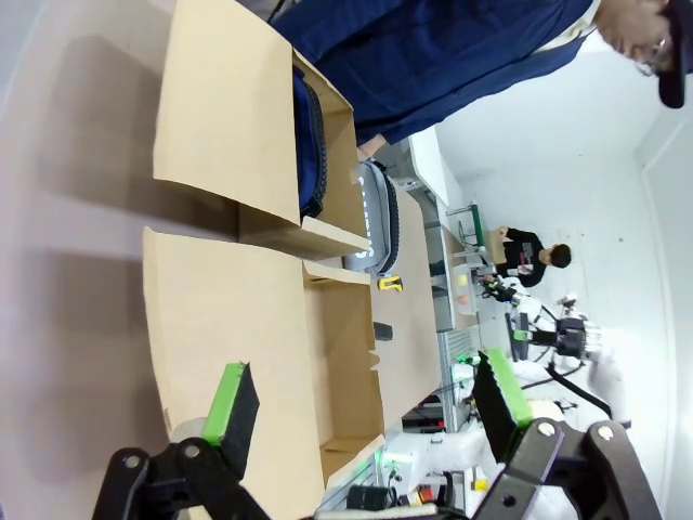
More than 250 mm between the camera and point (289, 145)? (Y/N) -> Y
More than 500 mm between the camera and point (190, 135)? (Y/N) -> N
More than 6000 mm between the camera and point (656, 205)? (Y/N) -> N
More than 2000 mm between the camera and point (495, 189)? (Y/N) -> Y
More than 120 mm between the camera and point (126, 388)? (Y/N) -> Y
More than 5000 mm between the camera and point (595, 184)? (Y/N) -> N
